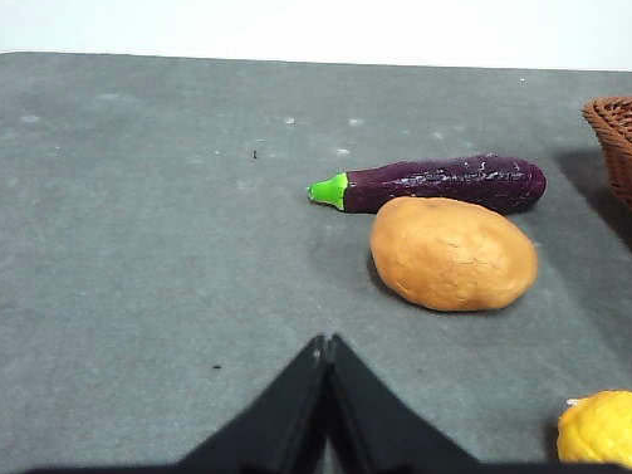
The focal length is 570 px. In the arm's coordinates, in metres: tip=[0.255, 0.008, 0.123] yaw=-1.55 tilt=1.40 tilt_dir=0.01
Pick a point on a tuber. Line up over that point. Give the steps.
Tuber: pixel (452, 253)
Spot straight below the gripper: below the picture
Error right in the picture ≈ 0.069 m
Error up in the picture ≈ 0.153 m
Picture right, in the arm's axes = (cos(yaw), sin(yaw)) = (cos(-1.55), sin(-1.55)) = (0.021, -1.000)
Picture up, in the arm's axes = (-sin(yaw), cos(yaw)) = (1.000, 0.021)
Move = error right × picture right + error up × picture up = 0.069 × (0.021, -1.000) + 0.153 × (1.000, 0.021) = (0.154, -0.066) m
Goal = tip + move = (0.255, 0.008) + (0.154, -0.066) = (0.409, -0.058) m
Distance to move = √(0.154² + (-0.066)²) = 0.168 m
Lined up already (within 0.02 m)? 0.168 ≥ 0.02, so no
